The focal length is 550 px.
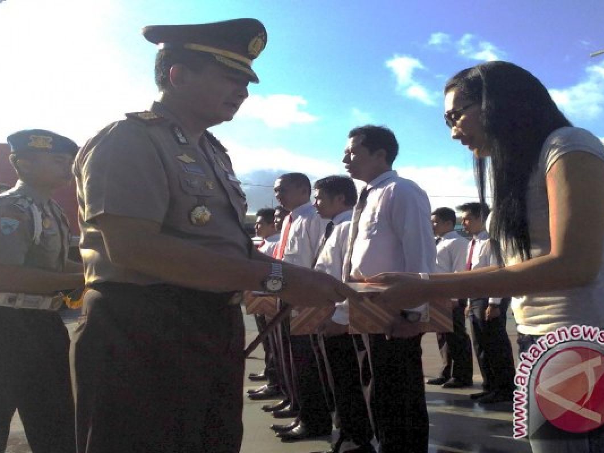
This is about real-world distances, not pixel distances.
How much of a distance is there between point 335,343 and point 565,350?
246 centimetres

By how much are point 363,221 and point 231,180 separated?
5.31ft

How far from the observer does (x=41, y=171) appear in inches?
113

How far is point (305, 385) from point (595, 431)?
2.99m

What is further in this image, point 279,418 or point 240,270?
point 279,418

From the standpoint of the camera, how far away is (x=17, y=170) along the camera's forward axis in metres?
2.90

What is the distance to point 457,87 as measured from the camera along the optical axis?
5.94ft

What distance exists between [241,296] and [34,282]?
133 centimetres

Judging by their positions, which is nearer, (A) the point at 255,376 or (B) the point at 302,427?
(B) the point at 302,427

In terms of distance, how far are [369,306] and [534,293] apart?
2.95 feet

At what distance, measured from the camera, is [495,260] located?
1826 millimetres

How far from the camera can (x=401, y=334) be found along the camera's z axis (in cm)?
287

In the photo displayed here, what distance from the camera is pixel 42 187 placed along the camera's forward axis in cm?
291

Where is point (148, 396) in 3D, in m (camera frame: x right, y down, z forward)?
(-0.42, 0.46, 1.49)

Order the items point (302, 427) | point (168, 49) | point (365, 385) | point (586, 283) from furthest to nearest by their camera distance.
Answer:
point (302, 427) > point (365, 385) > point (168, 49) > point (586, 283)

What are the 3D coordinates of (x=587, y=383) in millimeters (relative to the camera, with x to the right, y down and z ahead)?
(754, 413, 1450)

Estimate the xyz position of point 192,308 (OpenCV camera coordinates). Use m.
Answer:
(-0.31, 0.23, 1.56)

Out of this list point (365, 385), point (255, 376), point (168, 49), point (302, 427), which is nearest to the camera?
point (168, 49)

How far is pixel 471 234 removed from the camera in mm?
6280

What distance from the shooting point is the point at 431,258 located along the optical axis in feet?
10.2

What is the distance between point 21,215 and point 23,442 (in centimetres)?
229

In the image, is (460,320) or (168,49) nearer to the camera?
(168,49)

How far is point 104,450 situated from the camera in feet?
4.74
